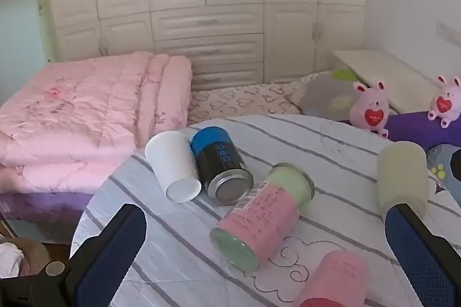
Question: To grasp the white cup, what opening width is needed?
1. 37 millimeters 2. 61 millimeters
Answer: 2.

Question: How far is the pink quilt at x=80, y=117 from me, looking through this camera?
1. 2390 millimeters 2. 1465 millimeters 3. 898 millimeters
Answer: 3.

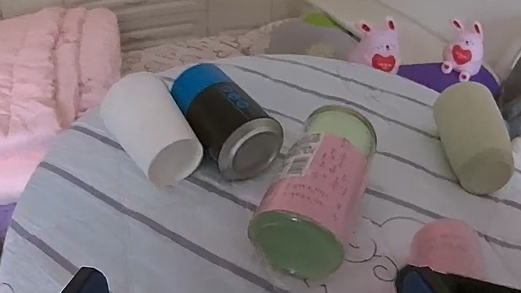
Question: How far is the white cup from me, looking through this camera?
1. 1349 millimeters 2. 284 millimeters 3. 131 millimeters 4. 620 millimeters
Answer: 2.

